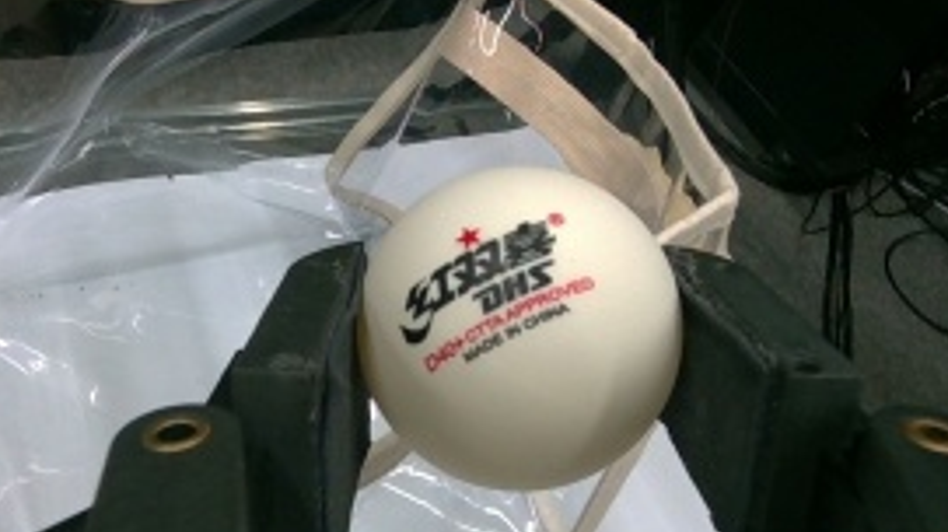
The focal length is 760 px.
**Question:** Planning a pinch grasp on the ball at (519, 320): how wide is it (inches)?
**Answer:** 1.5 inches

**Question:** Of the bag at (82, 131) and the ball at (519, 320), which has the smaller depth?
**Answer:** The ball

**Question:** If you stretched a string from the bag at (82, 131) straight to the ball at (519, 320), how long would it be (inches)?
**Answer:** 11.1 inches

